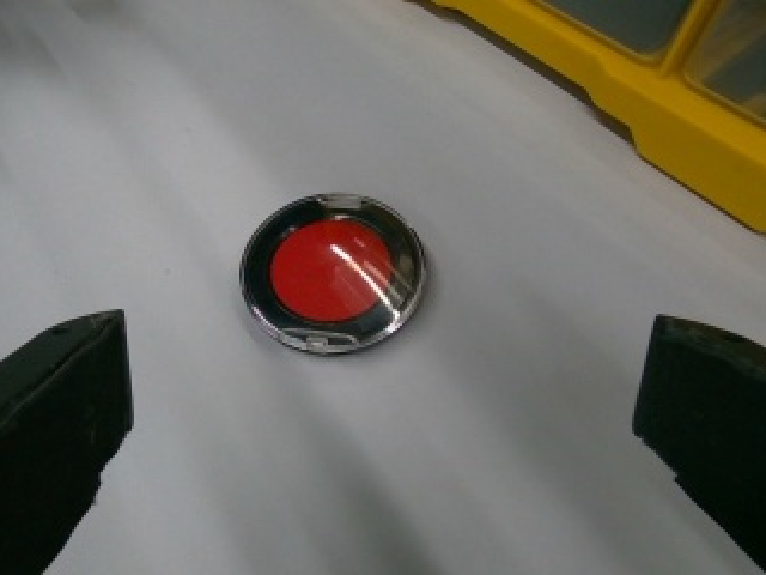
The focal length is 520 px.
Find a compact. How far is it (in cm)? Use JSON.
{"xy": [331, 274], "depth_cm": 17.5}
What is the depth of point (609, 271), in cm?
17.6
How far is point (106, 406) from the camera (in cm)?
8.0
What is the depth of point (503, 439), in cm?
15.0
